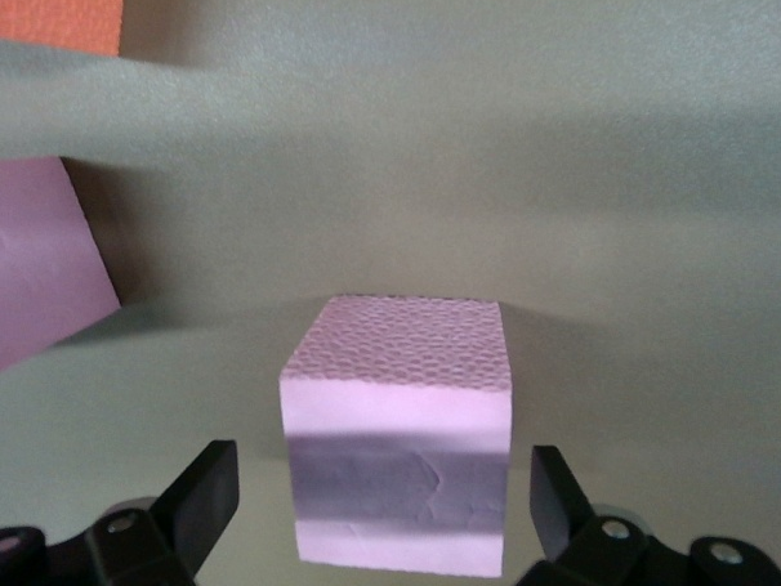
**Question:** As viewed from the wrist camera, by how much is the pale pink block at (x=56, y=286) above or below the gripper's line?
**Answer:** up 6.0 centimetres

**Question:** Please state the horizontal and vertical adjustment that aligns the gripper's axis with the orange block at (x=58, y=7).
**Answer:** left 8.8 centimetres, then up 14.0 centimetres

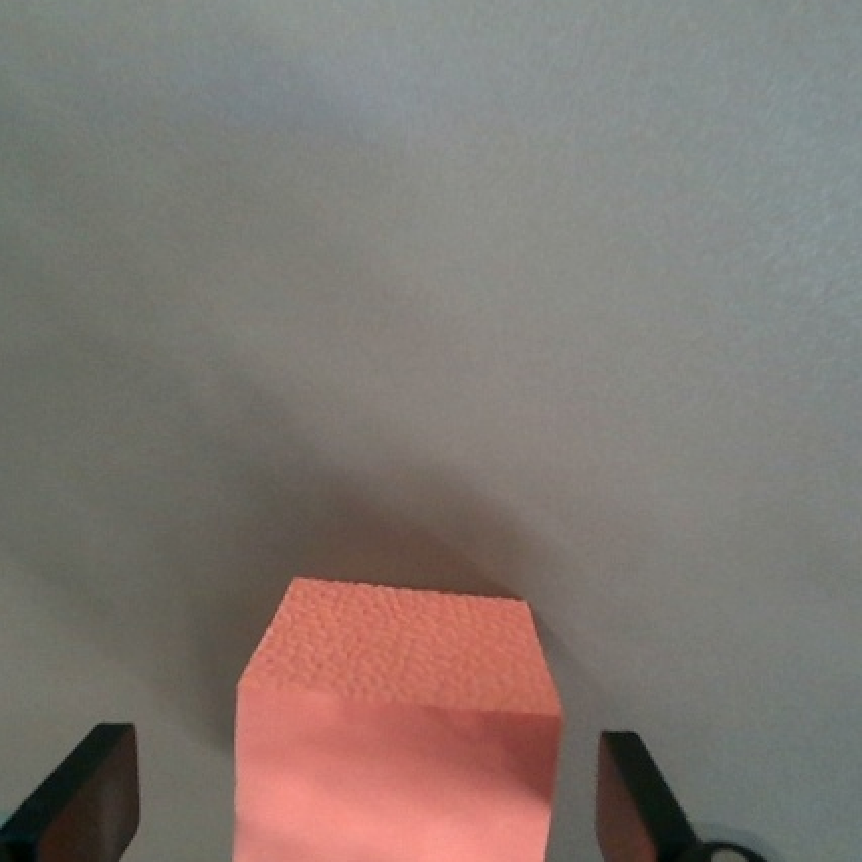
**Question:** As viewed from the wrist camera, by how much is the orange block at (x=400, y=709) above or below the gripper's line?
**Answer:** up 2.4 centimetres

